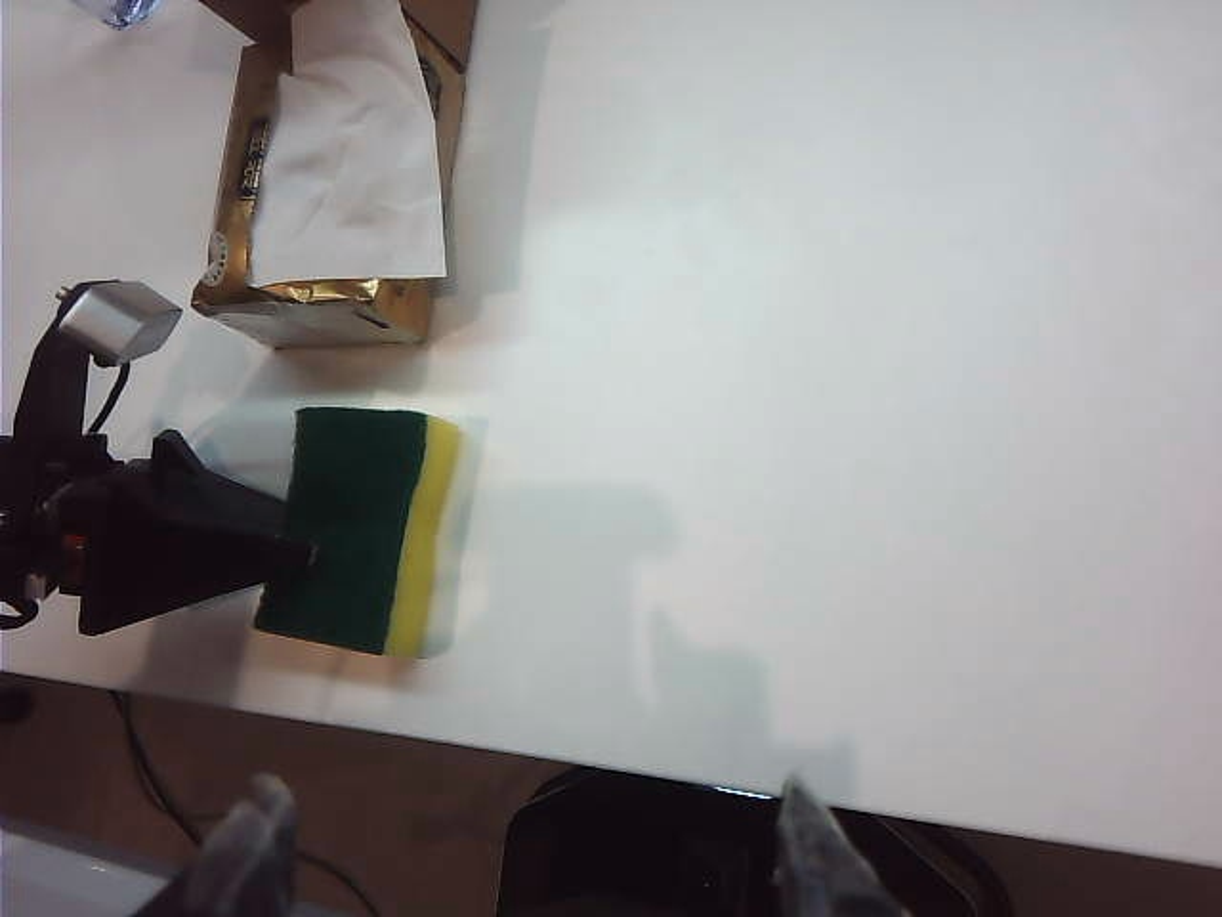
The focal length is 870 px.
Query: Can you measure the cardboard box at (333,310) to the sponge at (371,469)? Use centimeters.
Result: 7.1 cm
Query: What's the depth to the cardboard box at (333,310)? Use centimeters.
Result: 38.0 cm
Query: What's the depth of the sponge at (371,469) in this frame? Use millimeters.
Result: 378 mm
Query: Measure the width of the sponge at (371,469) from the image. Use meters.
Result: 0.069 m
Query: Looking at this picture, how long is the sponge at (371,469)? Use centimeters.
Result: 10.1 cm
